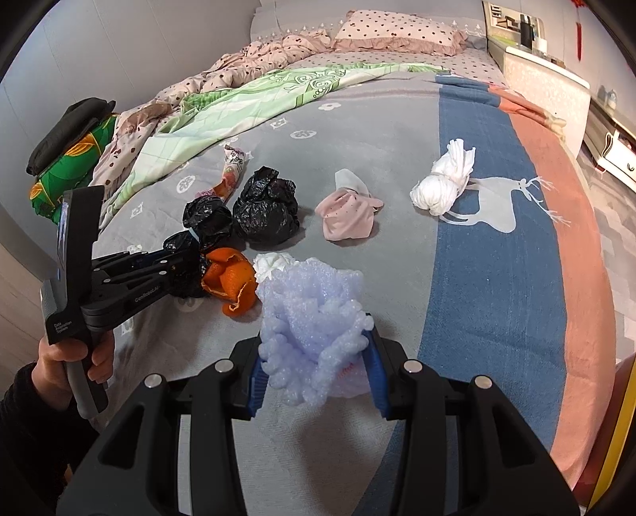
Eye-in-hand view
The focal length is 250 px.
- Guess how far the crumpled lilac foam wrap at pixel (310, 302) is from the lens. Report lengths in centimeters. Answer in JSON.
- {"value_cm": 9.6}
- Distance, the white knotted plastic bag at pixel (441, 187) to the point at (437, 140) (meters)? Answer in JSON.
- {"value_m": 0.147}
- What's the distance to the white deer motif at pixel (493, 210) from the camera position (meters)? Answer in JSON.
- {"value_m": 0.191}
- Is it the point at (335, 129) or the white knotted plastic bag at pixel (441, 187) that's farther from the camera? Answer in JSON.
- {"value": "point at (335, 129)"}
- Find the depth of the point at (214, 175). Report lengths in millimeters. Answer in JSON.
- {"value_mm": 379}
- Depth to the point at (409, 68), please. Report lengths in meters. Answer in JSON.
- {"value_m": 0.508}
